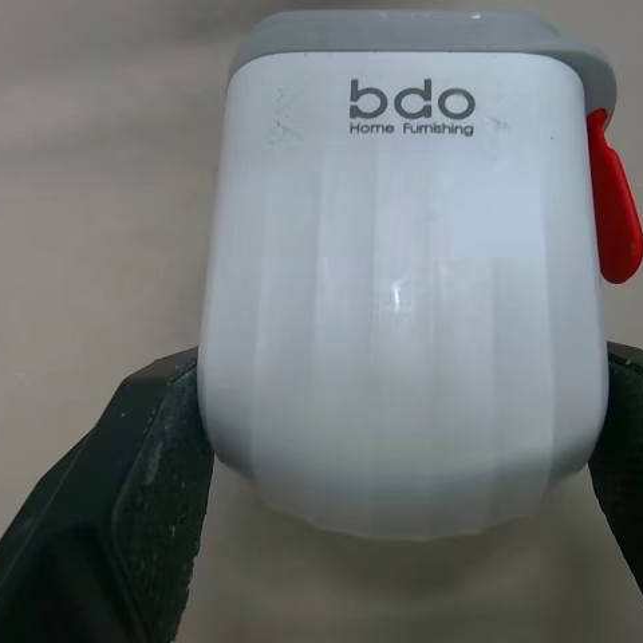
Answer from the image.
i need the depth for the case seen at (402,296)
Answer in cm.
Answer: Around 7.2 cm.
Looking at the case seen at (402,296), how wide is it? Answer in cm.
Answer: 5.8 cm
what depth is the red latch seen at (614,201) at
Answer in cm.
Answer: The red latch seen at (614,201) sits about 9.2 cm away.
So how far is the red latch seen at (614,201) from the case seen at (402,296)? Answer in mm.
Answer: Looks like 46 mm.
